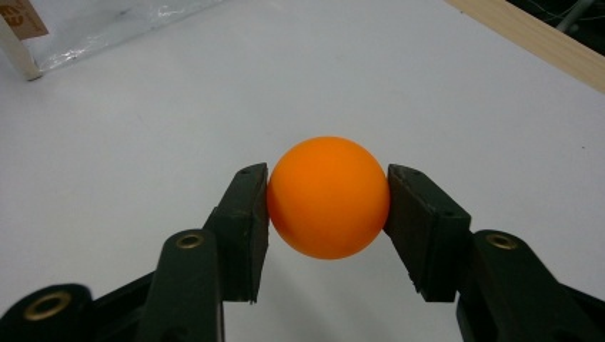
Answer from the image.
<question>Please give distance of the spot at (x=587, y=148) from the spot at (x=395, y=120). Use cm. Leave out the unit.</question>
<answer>14.6</answer>
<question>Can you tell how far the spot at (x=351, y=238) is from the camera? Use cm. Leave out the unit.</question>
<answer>8.4</answer>
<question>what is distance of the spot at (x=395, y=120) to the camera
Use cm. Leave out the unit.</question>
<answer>23.2</answer>
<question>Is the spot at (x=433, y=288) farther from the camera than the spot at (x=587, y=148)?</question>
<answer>no</answer>
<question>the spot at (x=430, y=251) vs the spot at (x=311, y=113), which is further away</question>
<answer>spot at (x=311, y=113)</answer>
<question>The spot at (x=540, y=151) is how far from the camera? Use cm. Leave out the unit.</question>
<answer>22.7</answer>
